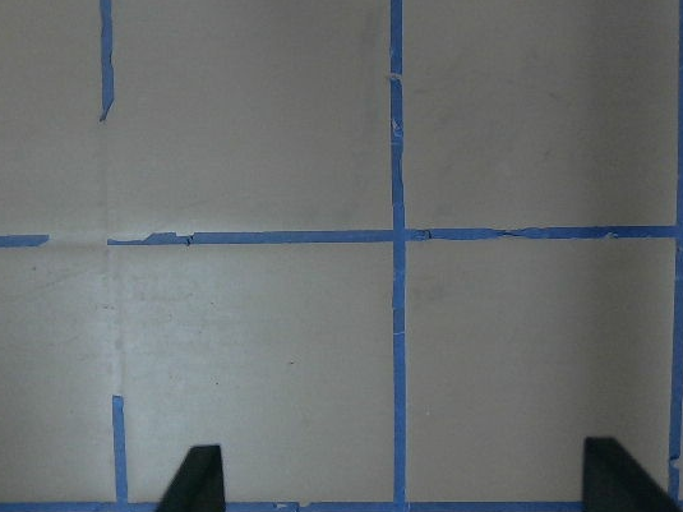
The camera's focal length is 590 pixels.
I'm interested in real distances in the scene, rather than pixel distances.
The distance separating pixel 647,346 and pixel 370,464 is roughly 26.0 cm.
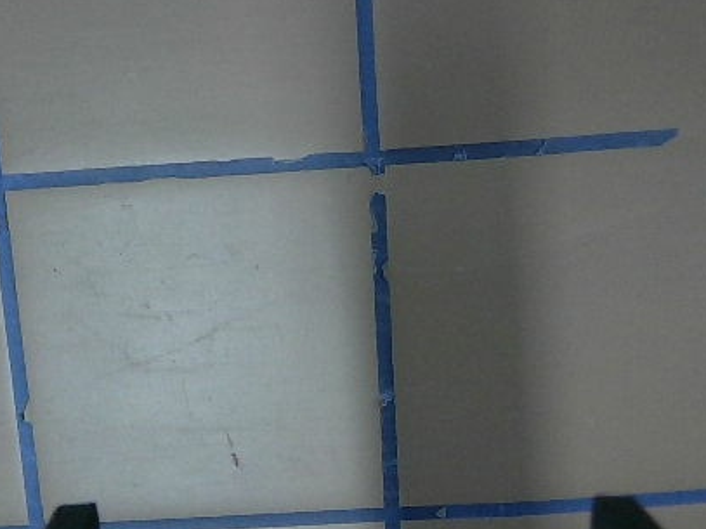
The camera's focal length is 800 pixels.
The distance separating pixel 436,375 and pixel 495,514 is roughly 10.6 cm.
